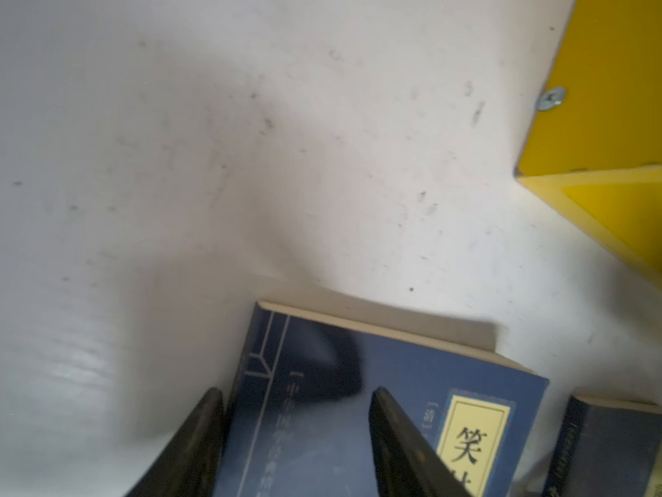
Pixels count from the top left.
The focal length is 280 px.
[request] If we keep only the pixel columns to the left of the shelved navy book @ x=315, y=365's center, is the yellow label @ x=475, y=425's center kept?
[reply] No.
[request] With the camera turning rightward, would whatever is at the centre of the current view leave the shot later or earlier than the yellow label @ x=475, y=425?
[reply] Earlier.
